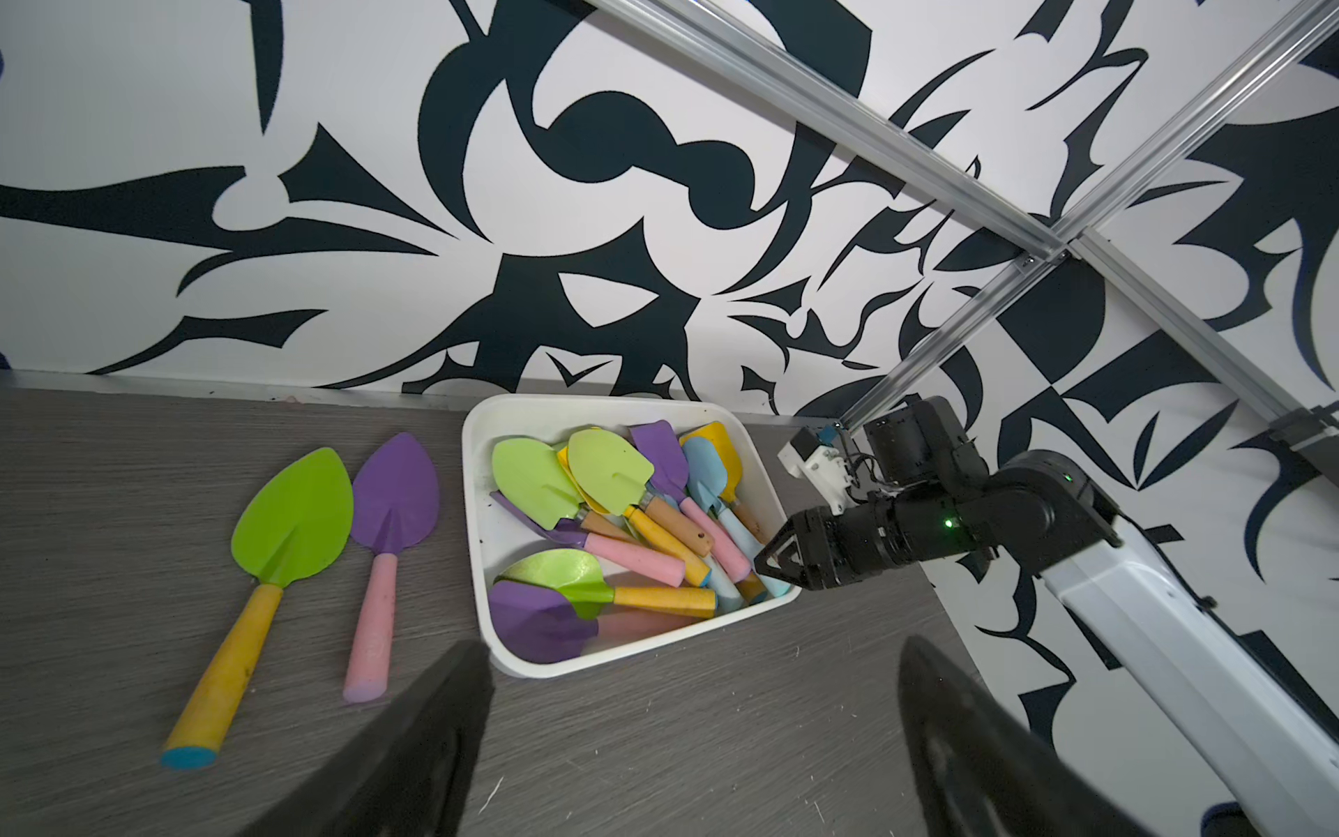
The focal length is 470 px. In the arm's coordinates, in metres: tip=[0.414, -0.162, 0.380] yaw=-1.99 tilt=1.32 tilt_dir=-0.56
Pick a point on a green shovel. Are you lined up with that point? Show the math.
Green shovel: pixel (291, 523)
Spot straight below the gripper: below the image
Gap right in the image: about -0.171 m
Gap up in the image: about 0.180 m
Image right, in the arm's axes = (cos(yaw), sin(yaw)) = (cos(-1.99), sin(-1.99)) = (-0.407, -0.913)
Image up, in the arm's axes = (-sin(yaw), cos(yaw)) = (0.913, -0.407)
Move = gap right * image right + gap up * image up = -0.171 * (-0.407, -0.913) + 0.180 * (0.913, -0.407) = (0.234, 0.083) m
Goal = tip + move = (0.414, -0.162) + (0.234, 0.083) = (0.648, -0.079) m
Distance to move = sqrt(0.234^2 + 0.083^2) = 0.248 m
Lined up (within 0.02 m)? 0.248 >= 0.02, so no
